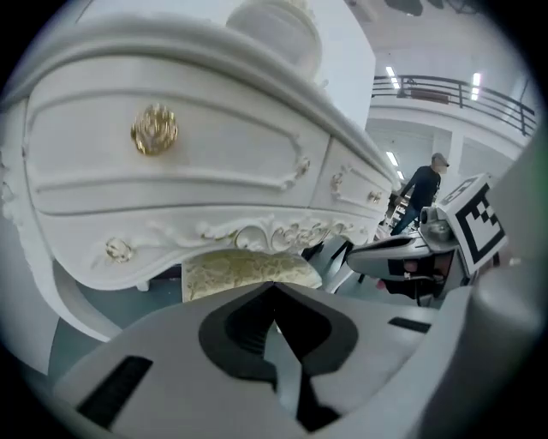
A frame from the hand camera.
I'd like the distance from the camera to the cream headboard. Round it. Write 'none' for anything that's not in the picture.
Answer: none
